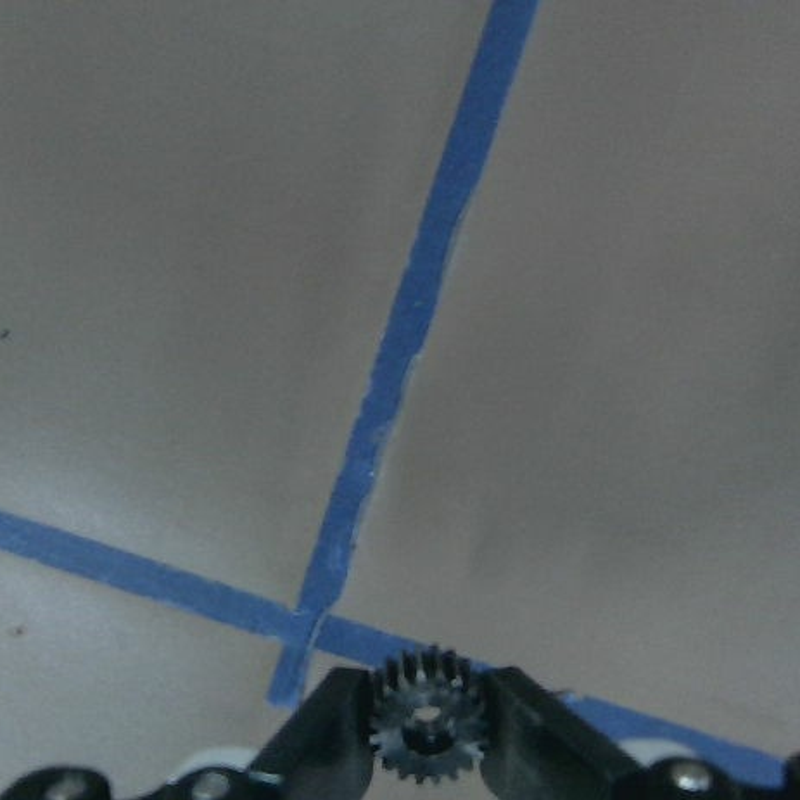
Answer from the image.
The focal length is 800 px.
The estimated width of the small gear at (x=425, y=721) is 20 mm.
